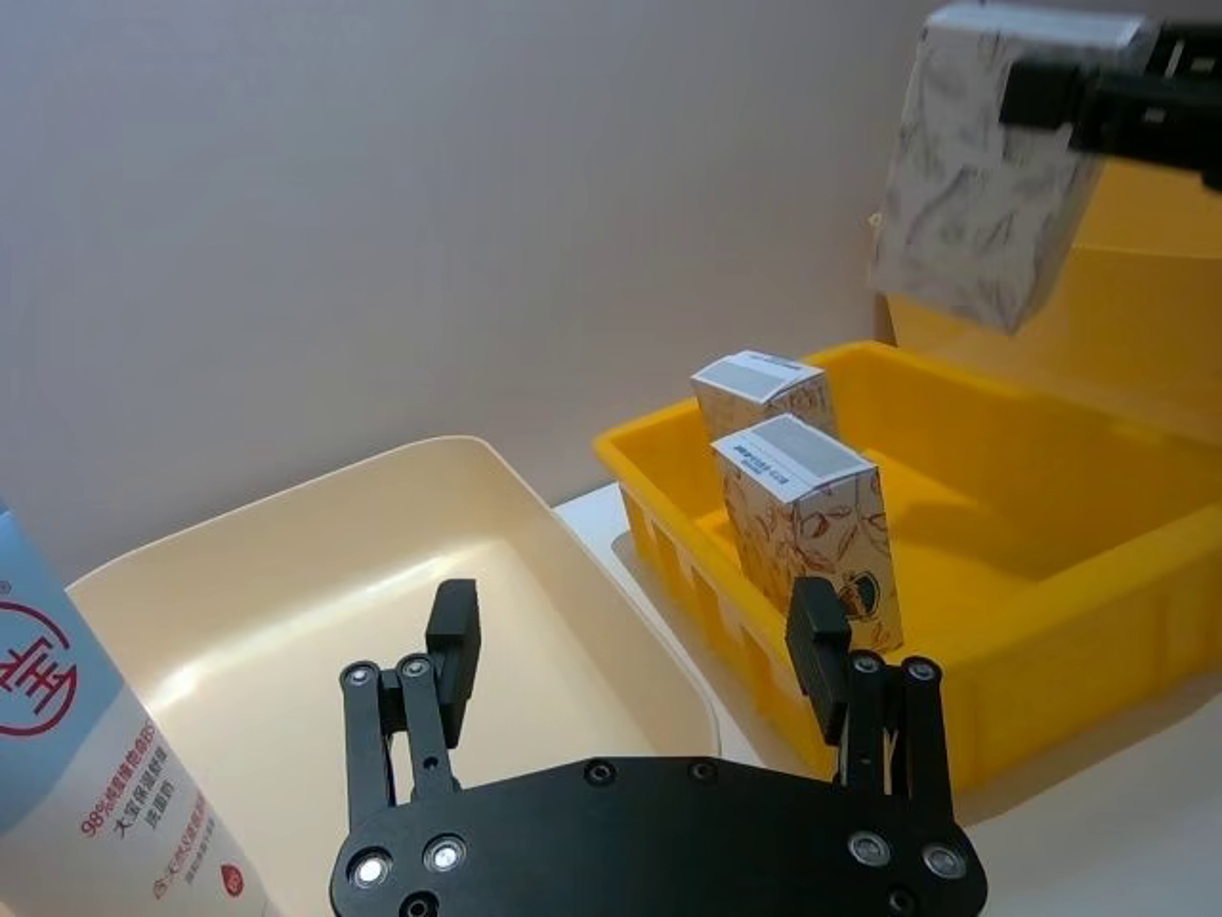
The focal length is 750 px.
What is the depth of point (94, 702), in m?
0.213
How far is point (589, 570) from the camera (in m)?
0.298
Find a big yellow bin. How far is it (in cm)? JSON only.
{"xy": [1058, 524], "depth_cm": 33.4}
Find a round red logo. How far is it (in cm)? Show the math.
Location: (35, 650)
Edges: (39, 612), (39, 734)
Size in pixels = 734 - 612 = 122 px
Actual size ≈ 3.4 cm
Distance from the camera = focal length * actual size / size in pixels = 750 * 3.4 / 122 = 20.9 cm
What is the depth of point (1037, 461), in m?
0.333
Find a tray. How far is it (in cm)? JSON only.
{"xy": [235, 619], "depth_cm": 43.7}
